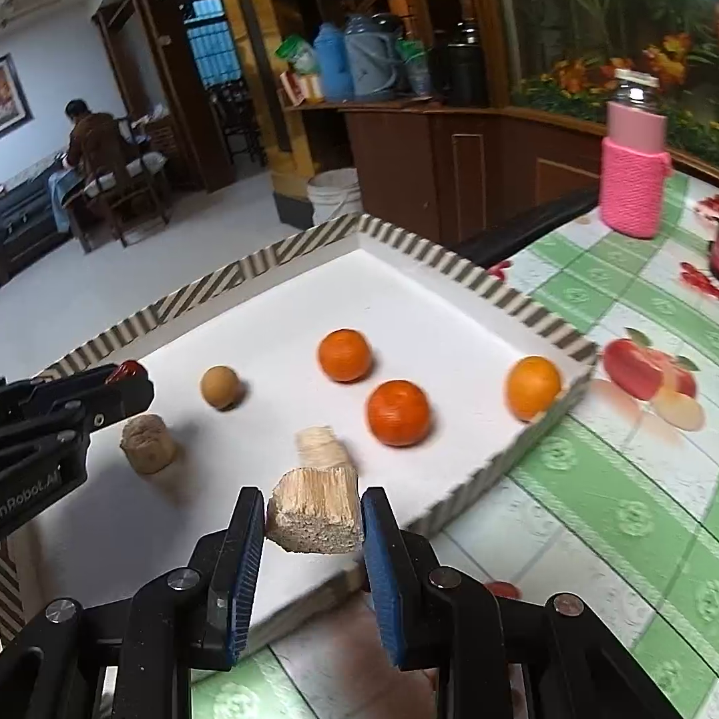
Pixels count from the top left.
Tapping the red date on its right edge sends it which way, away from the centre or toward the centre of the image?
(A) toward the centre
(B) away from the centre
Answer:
(B) away from the centre
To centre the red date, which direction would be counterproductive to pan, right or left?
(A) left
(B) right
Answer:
(B) right
